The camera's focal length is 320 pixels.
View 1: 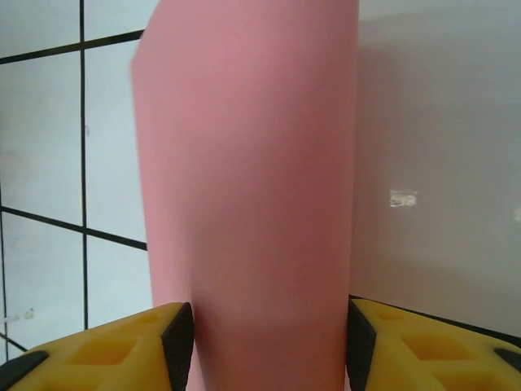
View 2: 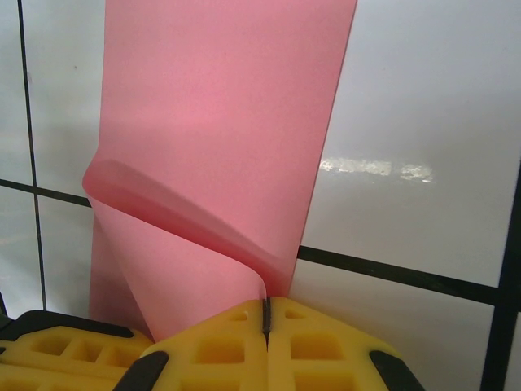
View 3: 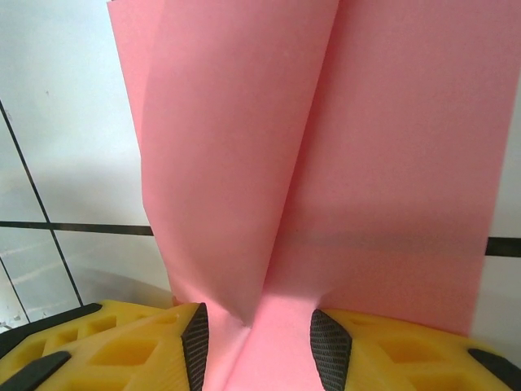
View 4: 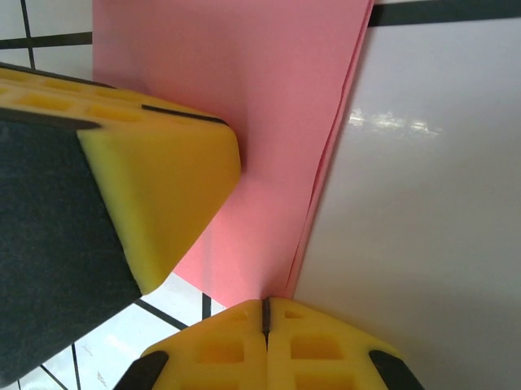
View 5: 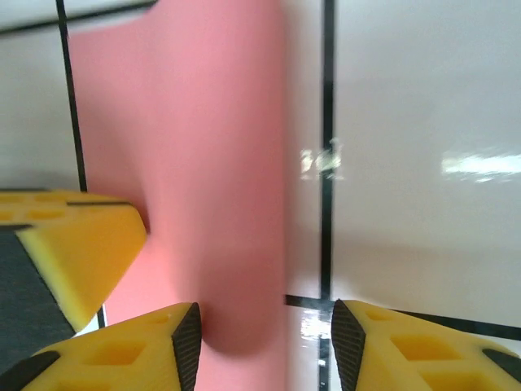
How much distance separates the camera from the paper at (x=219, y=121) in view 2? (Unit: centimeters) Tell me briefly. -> Roughly 9.8 cm from the viewpoint.
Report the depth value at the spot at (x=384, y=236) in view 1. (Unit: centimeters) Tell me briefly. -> I'd say 10.3 cm.
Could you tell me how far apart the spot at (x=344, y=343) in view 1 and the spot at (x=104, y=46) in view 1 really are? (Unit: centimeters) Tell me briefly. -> About 17.1 cm, straight-line.
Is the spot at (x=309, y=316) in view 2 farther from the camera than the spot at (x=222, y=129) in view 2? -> Nope
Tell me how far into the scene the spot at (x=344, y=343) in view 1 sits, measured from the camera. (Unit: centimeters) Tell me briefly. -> I'd say 8.8 cm.
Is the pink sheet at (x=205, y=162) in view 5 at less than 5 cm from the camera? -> Nope
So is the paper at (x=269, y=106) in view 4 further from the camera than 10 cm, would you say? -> Nope
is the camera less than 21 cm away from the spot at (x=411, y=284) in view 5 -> Yep
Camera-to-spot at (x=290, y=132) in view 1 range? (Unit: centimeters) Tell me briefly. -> 7.2 cm from the camera.
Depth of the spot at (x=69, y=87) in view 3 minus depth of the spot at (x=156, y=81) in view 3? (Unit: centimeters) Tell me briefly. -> Around 2.2 cm deeper.
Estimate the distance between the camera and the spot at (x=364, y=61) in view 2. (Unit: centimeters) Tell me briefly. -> 7.4 cm or so.
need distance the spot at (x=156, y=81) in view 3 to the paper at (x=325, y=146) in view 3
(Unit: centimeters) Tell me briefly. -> Around 4.8 cm.
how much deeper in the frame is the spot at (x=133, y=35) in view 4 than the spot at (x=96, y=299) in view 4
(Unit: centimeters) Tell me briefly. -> Looks like 3.8 cm.
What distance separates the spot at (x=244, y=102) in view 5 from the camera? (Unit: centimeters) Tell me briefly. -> Somewhere near 10.3 cm.
